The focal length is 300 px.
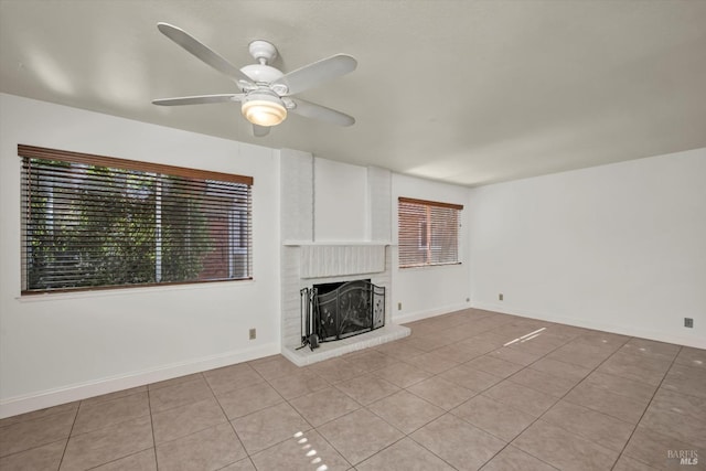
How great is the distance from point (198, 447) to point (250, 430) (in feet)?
1.15

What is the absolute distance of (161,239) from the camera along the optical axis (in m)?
3.03

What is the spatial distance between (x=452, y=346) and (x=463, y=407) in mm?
1470

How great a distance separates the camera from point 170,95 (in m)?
2.35

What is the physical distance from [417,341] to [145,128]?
4074 millimetres

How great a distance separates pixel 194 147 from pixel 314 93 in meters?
1.68

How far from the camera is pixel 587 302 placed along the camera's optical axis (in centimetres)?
470

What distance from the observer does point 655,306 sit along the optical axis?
4.10 meters

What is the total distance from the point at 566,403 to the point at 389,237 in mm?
2974

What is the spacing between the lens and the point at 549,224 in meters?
5.11

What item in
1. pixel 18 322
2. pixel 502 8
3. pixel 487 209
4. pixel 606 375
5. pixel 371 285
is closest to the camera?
pixel 502 8

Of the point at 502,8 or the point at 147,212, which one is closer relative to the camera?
the point at 502,8

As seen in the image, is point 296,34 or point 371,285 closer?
point 296,34

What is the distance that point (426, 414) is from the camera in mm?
2439

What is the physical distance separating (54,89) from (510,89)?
3.51 meters

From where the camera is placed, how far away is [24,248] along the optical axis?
2.46m

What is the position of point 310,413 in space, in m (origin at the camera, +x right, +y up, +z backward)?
(-0.35, -1.46, -2.45)

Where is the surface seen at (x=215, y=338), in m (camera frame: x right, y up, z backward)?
(-1.52, -1.14, -3.31)

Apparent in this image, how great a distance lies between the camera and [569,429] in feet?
7.32

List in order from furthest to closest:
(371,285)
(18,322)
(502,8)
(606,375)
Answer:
(371,285) > (606,375) > (18,322) > (502,8)

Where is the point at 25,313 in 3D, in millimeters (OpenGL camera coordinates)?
(-2689, -644, -2453)

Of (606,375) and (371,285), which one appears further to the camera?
(371,285)

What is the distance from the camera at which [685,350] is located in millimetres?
3734
